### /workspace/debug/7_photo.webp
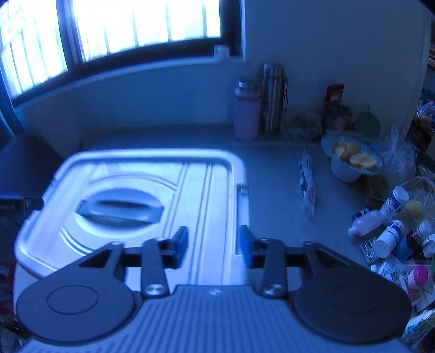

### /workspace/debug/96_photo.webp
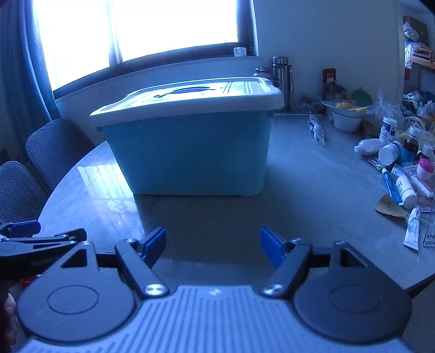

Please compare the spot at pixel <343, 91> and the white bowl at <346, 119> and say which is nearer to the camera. The white bowl at <346, 119>, it seems.
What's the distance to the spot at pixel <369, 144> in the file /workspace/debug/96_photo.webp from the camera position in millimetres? 414 mm or so.
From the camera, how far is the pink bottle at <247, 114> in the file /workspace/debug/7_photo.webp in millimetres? It's about 569 mm away.
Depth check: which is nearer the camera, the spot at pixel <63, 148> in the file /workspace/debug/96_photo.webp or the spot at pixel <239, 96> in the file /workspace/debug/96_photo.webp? Going with the spot at pixel <239, 96> in the file /workspace/debug/96_photo.webp.
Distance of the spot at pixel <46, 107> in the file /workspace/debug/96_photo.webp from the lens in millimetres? Somewhere near 793 mm.
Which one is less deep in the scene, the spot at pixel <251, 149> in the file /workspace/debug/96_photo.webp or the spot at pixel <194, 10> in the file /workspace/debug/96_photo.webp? The spot at pixel <251, 149> in the file /workspace/debug/96_photo.webp is in front.
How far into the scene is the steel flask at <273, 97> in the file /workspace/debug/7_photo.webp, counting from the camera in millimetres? It's about 567 mm away.
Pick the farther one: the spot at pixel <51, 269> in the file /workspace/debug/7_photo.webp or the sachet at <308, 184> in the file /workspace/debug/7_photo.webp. Farther: the sachet at <308, 184> in the file /workspace/debug/7_photo.webp
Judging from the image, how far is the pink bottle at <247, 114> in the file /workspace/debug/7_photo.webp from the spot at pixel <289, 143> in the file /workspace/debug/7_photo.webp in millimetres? They're about 167 mm apart.
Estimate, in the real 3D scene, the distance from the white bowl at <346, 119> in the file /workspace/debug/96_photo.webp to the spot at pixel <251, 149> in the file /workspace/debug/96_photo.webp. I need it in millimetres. Around 473 mm.
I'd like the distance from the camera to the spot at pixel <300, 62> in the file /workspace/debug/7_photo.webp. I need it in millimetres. Close to 521 mm.
